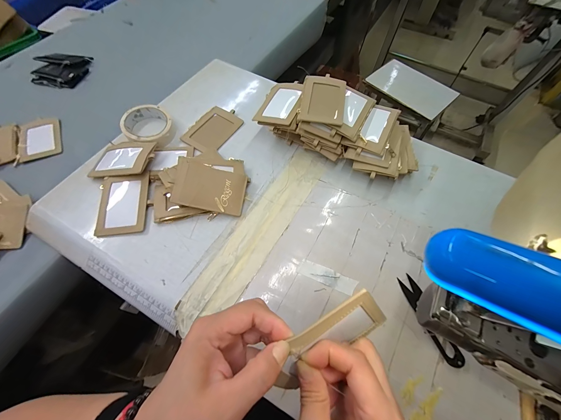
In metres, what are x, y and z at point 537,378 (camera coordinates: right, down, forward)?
(0.196, 0.129, 0.188)

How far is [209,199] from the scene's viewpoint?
0.394 metres

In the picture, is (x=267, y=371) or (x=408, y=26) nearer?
(x=267, y=371)

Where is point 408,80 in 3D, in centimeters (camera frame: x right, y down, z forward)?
(55.1, -55.9, 106.3)

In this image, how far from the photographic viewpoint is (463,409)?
29.6 centimetres

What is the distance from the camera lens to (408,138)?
1.457 feet

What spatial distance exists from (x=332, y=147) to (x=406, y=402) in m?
0.367

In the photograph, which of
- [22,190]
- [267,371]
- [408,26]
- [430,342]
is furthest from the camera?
[408,26]

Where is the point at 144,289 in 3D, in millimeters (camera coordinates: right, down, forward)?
(-195, 114, 354)

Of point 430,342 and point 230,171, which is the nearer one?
point 430,342

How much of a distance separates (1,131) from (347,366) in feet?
2.595

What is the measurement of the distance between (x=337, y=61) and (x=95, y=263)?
57.54 inches

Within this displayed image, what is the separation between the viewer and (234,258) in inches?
14.69

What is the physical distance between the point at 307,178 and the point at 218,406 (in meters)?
0.352

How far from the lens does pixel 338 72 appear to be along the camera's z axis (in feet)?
3.818

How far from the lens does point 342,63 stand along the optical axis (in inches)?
55.78

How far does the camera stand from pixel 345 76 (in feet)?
3.795

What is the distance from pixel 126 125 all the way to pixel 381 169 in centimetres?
48.0

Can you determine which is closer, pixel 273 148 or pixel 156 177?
pixel 156 177

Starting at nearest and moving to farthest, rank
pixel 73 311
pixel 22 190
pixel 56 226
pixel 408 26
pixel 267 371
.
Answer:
pixel 267 371
pixel 56 226
pixel 22 190
pixel 73 311
pixel 408 26

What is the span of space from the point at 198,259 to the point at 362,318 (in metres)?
0.249

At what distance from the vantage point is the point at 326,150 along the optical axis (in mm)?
436

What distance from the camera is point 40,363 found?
1.827 ft
